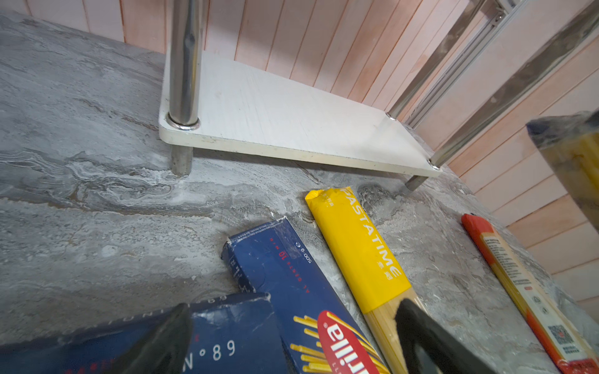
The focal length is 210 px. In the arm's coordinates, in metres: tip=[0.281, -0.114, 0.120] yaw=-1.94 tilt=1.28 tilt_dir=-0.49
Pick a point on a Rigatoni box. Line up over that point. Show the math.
Rigatoni box: at (226, 340)
Spot straight below the gripper: (264, 339)
Error right in the image ≈ -0.021 m
Error up in the image ≈ -0.002 m
Image right, in the arm's axes = (cos(yaw), sin(yaw)) = (cos(-1.94), sin(-1.94)) = (-0.361, -0.933)
Image up, in the arm's axes = (-sin(yaw), cos(yaw)) = (0.933, -0.361)
Move = error right · image right + error up · image up = -0.021 · (-0.361, -0.933) + (-0.002) · (0.933, -0.361) = (0.006, 0.020) m
Goal = tip + move = (0.281, -0.114) + (0.006, 0.020) = (0.287, -0.094) m
Length of the move = √(0.006² + 0.020²) = 0.021 m
Lined up before the move (within 0.02 m)? 0.021 ≥ 0.02, so no
